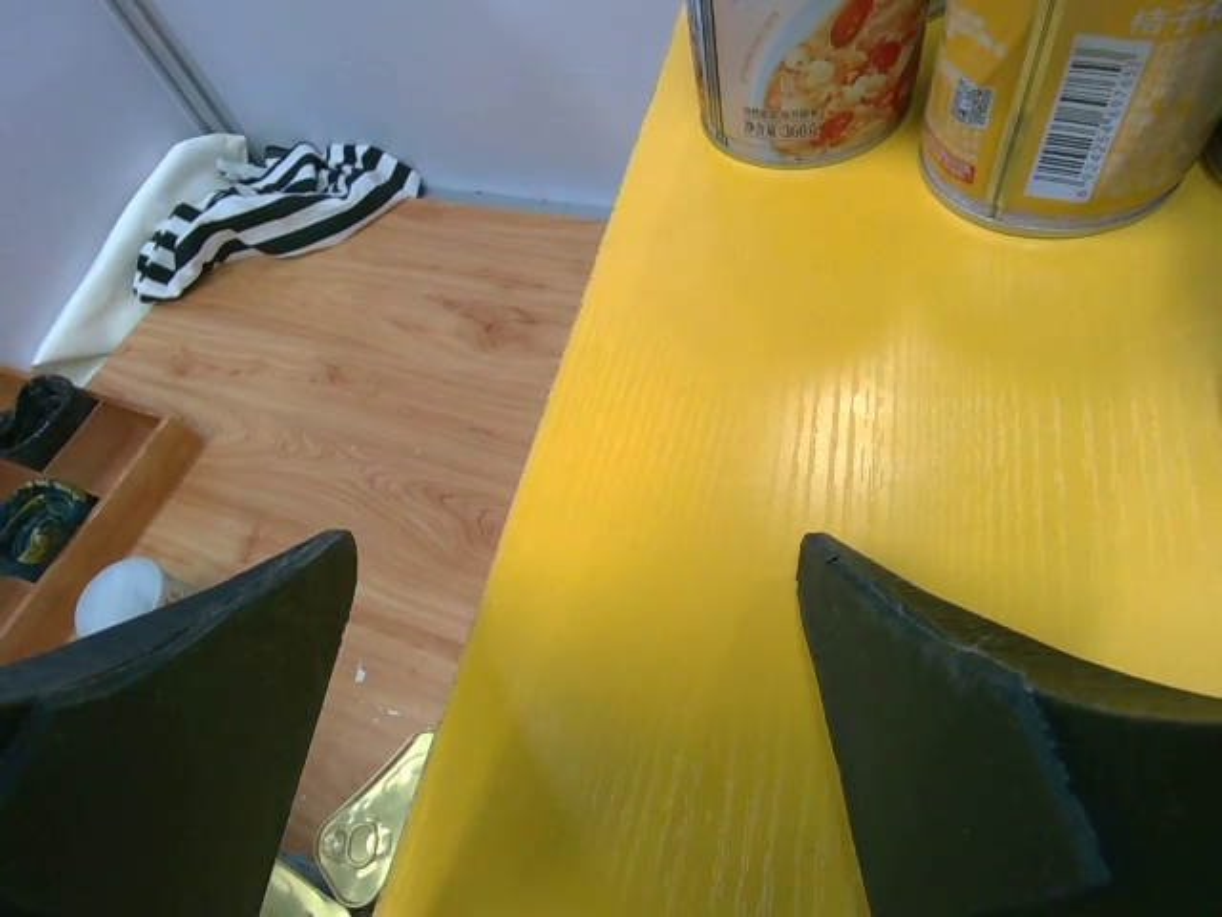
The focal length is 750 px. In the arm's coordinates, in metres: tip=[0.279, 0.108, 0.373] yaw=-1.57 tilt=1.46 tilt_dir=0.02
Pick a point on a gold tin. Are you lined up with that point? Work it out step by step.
Gold tin: pixel (1072, 113)
Spot straight below the gripper: (590, 584)
Error right in the picture ~ 0.114 m
Error up in the picture ~ 0.084 m
Picture right, in the arm's axes = (cos(yaw), sin(yaw)) = (cos(-1.57), sin(-1.57)) = (0.001, -1.000)
Picture up, in the arm's axes = (-sin(yaw), cos(yaw)) = (1.000, 0.001)
Move = error right * picture right + error up * picture up = 0.114 * (0.001, -1.000) + 0.084 * (1.000, 0.001) = (0.084, -0.114) m
Target = tip + move = (0.279, 0.108) + (0.084, -0.114) = (0.363, -0.006) m
Length of the move = sqrt(0.084**2 + (-0.114)**2) = 0.142 m
Lined up (within 0.02 m)? 0.142 >= 0.02, so no
